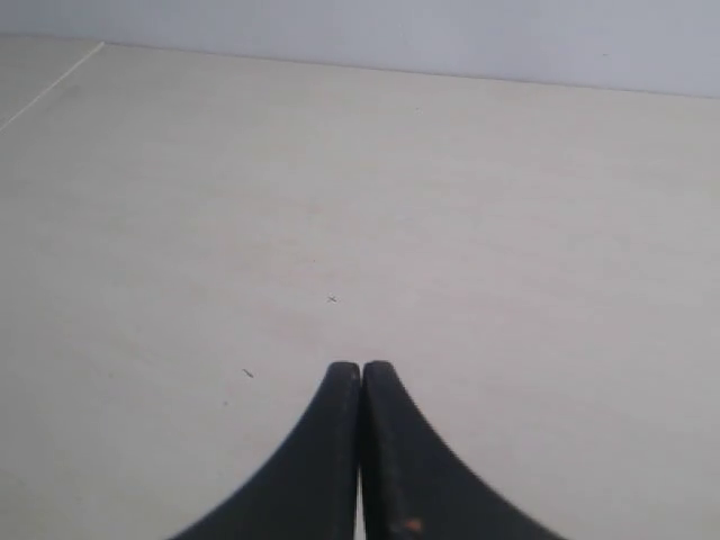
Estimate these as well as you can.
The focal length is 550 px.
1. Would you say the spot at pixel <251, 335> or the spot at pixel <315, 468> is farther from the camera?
I think the spot at pixel <251, 335>.
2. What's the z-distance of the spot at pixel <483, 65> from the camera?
The depth is 706 millimeters.
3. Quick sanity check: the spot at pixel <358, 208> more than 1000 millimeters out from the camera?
no
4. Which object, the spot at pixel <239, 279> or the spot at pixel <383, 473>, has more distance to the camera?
The farther one is the spot at pixel <239, 279>.
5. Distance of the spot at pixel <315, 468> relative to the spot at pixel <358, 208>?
I'd say 531 millimeters.
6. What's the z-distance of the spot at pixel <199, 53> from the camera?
Around 875 millimeters.
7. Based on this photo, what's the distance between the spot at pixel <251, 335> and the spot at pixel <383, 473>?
~455 millimeters
